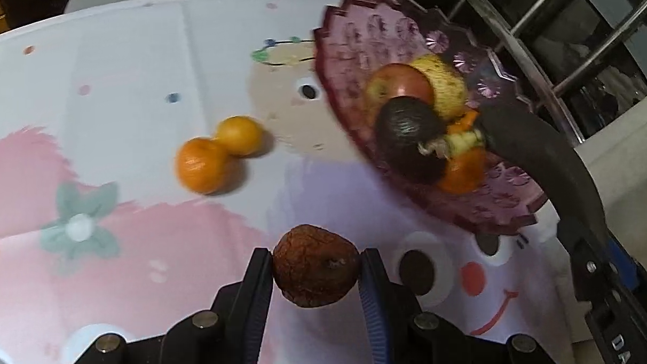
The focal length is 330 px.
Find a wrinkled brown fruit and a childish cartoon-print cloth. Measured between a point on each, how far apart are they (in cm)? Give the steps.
Wrinkled brown fruit: at (316, 266), depth ≈ 10.6 cm
Childish cartoon-print cloth: at (61, 232), depth ≈ 19.0 cm
Offset in the image plane ≈ 18.6 cm
Depth offset = 19.0 - 10.6 = 8.4 cm
Distance = √(offset in the image plane² + depth offset²) = √(18.6² + 8.4²) = 20.4 cm
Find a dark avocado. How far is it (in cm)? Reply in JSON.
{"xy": [405, 124], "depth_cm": 21.7}
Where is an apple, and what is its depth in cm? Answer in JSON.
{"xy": [393, 80], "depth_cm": 26.2}
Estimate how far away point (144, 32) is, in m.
0.288
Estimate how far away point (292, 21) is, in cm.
35.5
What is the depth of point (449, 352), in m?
0.061
